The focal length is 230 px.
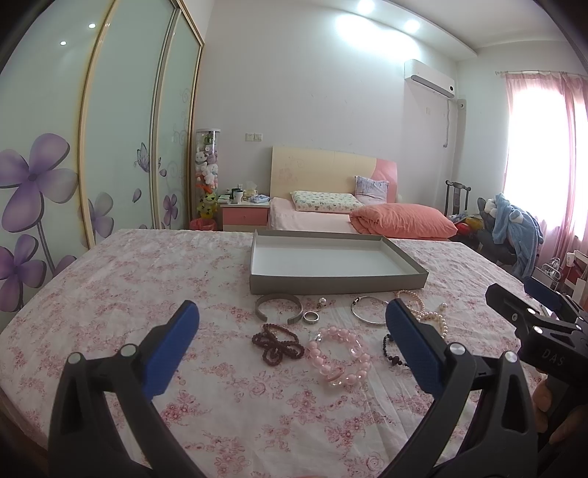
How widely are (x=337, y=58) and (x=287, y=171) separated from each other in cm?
154.3

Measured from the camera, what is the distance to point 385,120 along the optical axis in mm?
2311

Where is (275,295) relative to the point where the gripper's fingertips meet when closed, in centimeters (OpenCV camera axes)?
(-2.7, 5.0, 21.0)

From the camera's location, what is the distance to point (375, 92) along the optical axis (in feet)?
7.113

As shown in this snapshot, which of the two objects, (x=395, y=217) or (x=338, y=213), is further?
(x=338, y=213)

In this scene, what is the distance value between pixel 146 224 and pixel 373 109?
2.629 metres

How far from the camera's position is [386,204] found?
159.2 centimetres

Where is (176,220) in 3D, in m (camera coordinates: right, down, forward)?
(-1.114, -0.188, 1.960)

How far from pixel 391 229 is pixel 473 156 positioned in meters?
2.317

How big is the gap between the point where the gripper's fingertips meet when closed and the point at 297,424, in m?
0.134

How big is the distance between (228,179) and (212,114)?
770 mm

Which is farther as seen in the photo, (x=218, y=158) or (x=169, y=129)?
(x=218, y=158)

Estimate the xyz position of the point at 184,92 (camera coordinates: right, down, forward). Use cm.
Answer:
(-105.1, -142.3, 165.0)

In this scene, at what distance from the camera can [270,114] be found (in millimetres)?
2146

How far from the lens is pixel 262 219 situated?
2.164m

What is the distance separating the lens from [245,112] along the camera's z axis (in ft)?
6.886

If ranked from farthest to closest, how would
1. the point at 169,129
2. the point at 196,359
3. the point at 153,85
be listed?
the point at 169,129, the point at 153,85, the point at 196,359

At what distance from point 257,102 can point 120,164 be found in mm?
1640

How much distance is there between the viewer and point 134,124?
1012 millimetres

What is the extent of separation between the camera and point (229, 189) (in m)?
2.378

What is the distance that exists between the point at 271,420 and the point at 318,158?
2.421 m

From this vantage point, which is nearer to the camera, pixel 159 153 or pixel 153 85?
pixel 153 85

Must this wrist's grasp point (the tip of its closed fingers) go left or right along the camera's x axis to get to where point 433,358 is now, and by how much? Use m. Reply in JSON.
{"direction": "right", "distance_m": 0.050}

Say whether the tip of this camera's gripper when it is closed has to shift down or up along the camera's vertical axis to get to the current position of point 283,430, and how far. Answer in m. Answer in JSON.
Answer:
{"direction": "down", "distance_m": 0.133}

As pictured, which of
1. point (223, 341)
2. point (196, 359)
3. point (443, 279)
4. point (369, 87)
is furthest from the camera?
point (369, 87)

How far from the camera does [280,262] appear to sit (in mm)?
451

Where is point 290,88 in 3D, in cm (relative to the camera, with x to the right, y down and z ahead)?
(-3.4, -164.7, 206.0)
